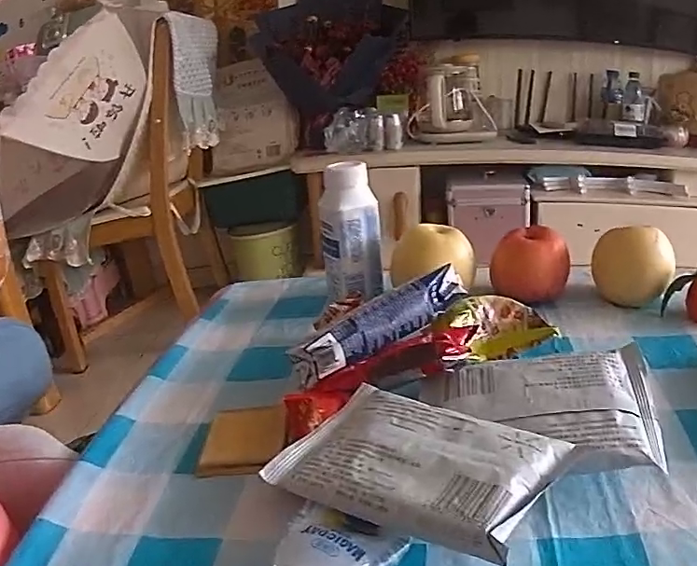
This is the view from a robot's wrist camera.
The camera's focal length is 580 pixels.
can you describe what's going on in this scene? a table with a blue and white checked cloth holds a pile of snack packets, a white bottle and some round fruit. behind it is a low cabinet with a glass kettle and other bits on top, and a wooden chair with bags on it stands off to the left.
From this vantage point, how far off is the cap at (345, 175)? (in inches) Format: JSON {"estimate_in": 20.9}
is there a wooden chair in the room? yes, on the left
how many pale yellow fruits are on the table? two
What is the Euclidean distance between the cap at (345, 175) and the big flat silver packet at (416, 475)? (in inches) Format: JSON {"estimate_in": 12.9}
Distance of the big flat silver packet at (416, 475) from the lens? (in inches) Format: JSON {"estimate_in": 10.5}
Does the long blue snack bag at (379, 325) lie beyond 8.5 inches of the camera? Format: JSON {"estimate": true}
